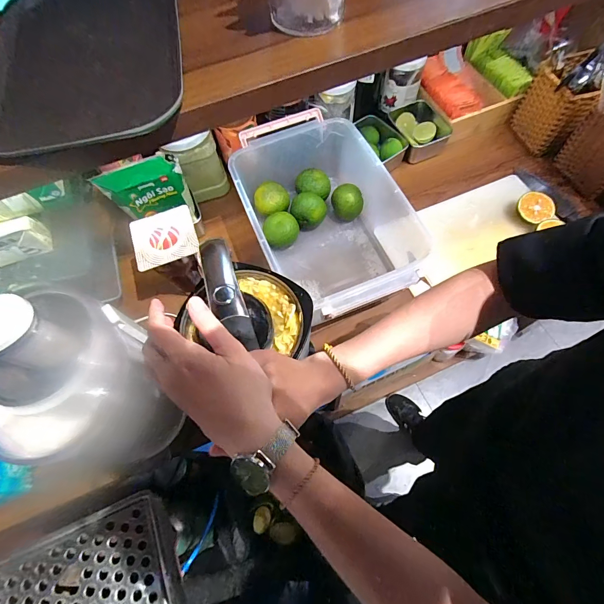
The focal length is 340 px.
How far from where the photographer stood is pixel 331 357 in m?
0.345

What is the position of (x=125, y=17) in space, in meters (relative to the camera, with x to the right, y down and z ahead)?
(-0.244, -0.393, 0.468)

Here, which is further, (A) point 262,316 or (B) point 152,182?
(B) point 152,182

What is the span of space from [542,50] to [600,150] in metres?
0.275

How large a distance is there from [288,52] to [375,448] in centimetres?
120.6

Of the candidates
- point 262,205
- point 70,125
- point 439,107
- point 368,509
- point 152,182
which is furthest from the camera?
point 439,107

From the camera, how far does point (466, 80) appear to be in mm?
774

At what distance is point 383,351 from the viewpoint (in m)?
0.339

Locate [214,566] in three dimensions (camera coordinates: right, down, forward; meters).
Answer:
(-0.203, 0.612, 0.785)

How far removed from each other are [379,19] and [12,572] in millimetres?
733

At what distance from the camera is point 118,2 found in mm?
483

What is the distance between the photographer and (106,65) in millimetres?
446

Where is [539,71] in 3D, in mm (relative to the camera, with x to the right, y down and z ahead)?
(489, -474, 697)

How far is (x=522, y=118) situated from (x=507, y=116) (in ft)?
0.115

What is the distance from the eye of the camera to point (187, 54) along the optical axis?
440 millimetres

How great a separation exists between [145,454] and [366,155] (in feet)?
2.133

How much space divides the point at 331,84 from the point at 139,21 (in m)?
0.282

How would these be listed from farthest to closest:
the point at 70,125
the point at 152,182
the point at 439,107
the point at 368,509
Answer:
the point at 439,107
the point at 152,182
the point at 70,125
the point at 368,509

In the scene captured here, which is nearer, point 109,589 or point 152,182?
point 109,589

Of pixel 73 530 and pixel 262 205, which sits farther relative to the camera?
pixel 262 205

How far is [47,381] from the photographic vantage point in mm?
435

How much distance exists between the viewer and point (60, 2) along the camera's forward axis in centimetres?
47.9

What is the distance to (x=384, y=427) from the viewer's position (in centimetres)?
126.7
